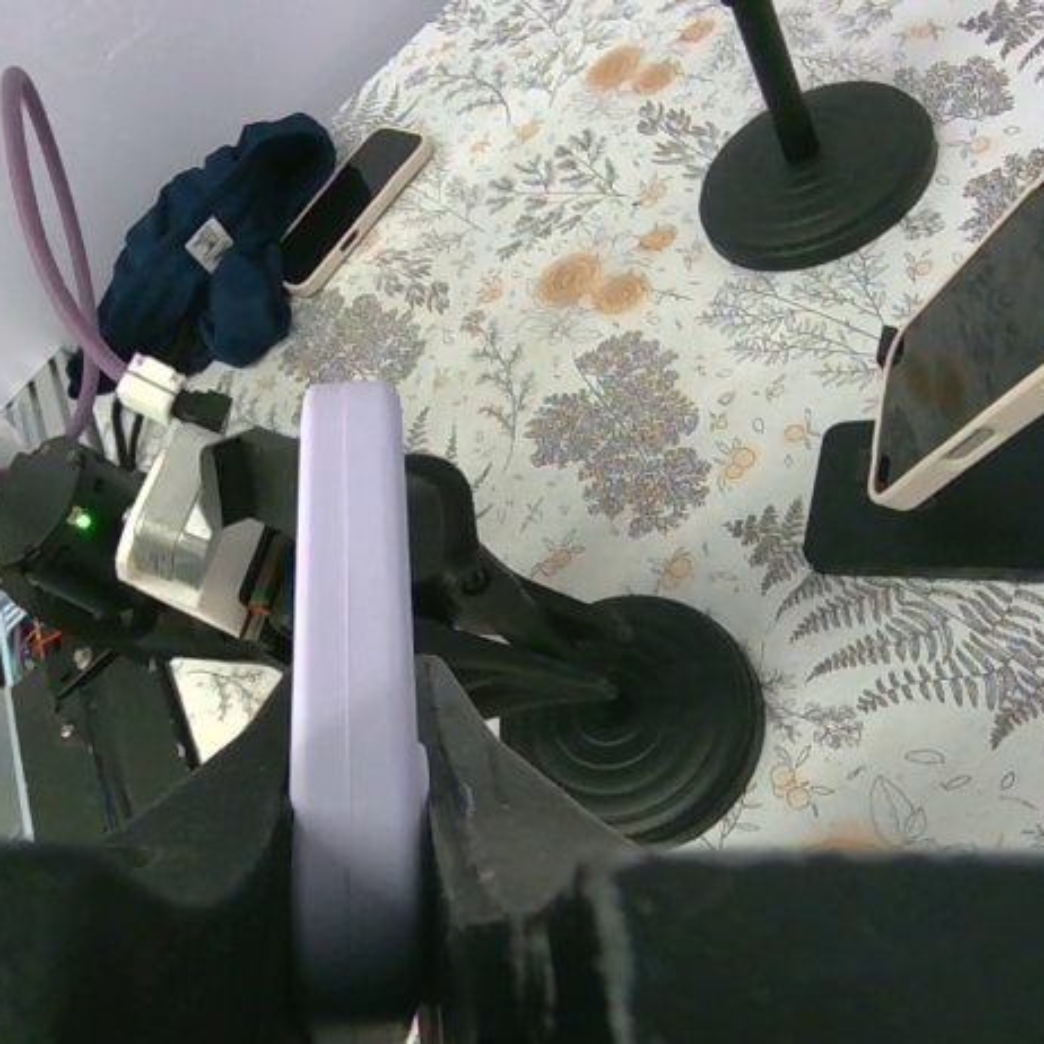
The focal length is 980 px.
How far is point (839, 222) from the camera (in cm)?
46.2
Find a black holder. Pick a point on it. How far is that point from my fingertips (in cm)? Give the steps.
Where the fingertips would meet: at (372, 674), depth ≈ 14.9 cm
Black holder: at (823, 168), depth ≈ 47.7 cm
Ahead = object depth − fingertip depth = 47.7 − 14.9 = 32.8 cm
Right of the fingertips ≈ 22.0 cm
Down from the fingertips ≈ -20.7 cm
Straight-line distance = √(ahead² + right² + down²) = √(32.8² + 22.0² + (-20.7)²) = 44.6 cm
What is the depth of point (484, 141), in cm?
68.9
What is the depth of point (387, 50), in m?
0.854
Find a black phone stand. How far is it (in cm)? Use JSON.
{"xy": [1042, 518], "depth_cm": 35.6}
